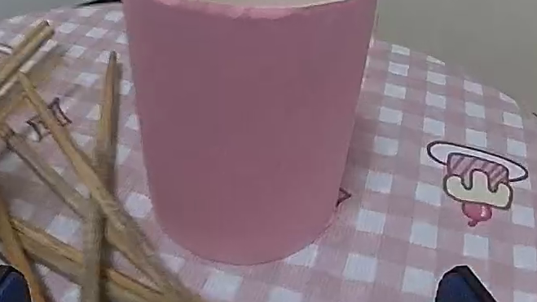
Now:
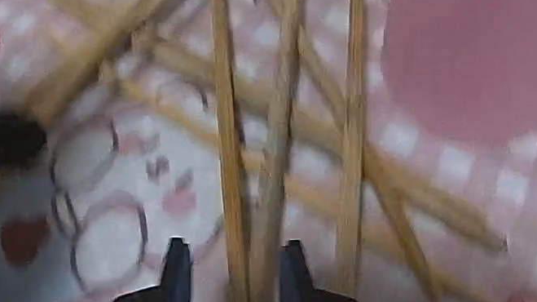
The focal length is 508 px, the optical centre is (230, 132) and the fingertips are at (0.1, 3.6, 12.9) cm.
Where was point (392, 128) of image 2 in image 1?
[156, 258]
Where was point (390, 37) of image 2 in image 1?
[148, 167]
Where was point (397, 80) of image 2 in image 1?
[158, 210]
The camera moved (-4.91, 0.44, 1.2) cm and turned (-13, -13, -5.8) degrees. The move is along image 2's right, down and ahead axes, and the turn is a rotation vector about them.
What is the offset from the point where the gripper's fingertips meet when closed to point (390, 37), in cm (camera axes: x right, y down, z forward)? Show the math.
Same point in image 1: (148, 167)
Lens distortion: too large to triangulate
Estimated depth: about 19.4 cm
Right of the camera: about 6.4 cm
Down from the camera: about -3.8 cm
From the fingertips = (right, down, depth) - fingertips = (6.4, -3.8, 19.4) - (0.1, 3.6, 12.9) = (6.3, -7.4, 6.5) cm
If I closed now, would that point be between the fingertips? no
